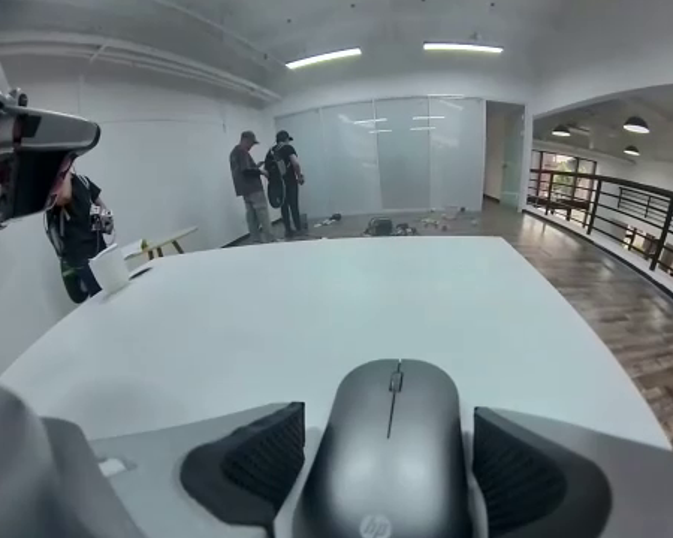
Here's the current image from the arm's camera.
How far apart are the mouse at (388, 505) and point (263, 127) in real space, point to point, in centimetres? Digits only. 553.2
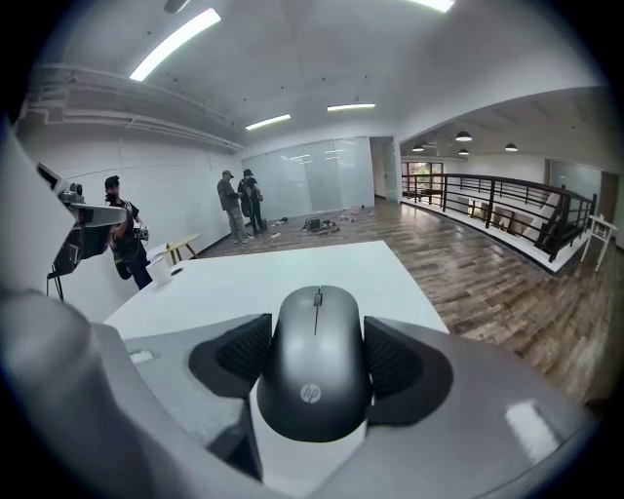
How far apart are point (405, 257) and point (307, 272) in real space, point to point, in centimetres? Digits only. 164.9
